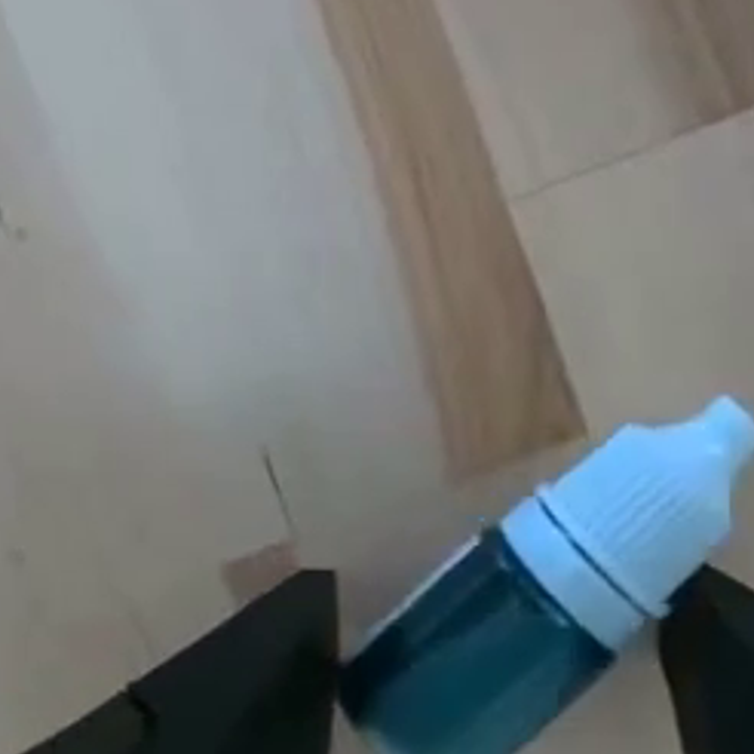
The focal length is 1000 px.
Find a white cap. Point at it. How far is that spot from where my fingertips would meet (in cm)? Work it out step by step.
Where the fingertips would meet: at (509, 619), depth ≈ 11.0 cm
White cap: at (617, 528), depth ≈ 8.8 cm
Ahead = object depth - fingertip depth = 8.8 - 11.0 = -2.2 cm
Right of the fingertips ≈ 0.8 cm
Down from the fingertips ≈ -1.2 cm
Straight-line distance = √(ahead² + right² + down²) = √((-2.2)² + 0.8² + (-1.2)²) = 2.6 cm
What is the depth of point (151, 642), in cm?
11.0
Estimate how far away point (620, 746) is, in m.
0.11
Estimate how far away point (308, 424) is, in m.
0.10
